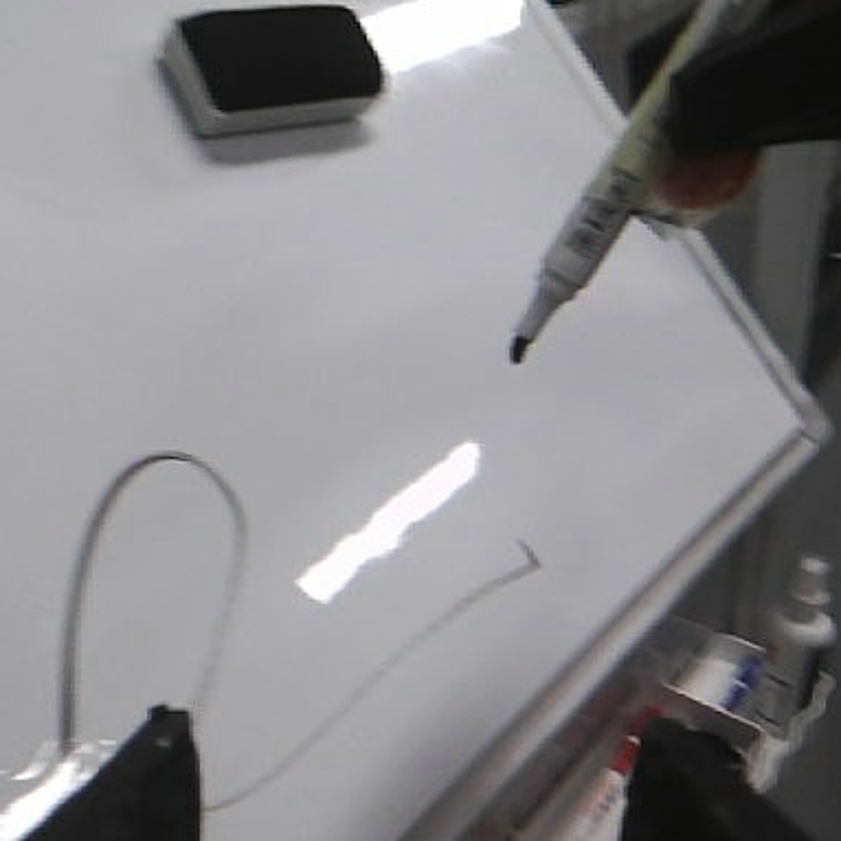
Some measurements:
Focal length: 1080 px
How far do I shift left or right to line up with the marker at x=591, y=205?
right 5 centimetres
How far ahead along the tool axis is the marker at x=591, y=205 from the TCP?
19 centimetres
